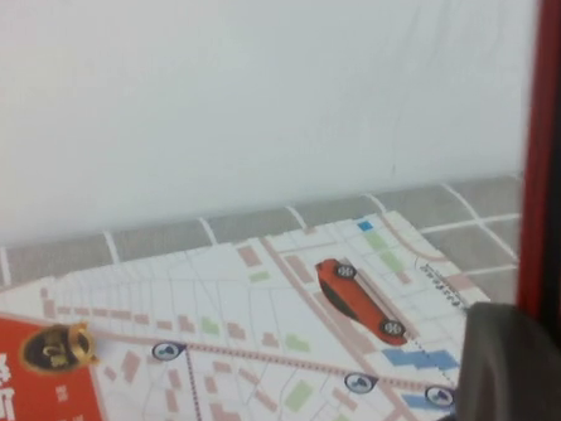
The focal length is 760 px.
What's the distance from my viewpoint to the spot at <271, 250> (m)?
Approximately 0.380m.
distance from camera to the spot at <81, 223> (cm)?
Approximately 37.5cm.
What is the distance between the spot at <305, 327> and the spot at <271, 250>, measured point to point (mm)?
Approximately 60mm.
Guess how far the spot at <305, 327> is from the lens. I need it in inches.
Approximately 13.0in.
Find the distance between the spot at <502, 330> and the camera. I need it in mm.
Approximately 104mm.
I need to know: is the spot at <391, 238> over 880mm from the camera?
No.
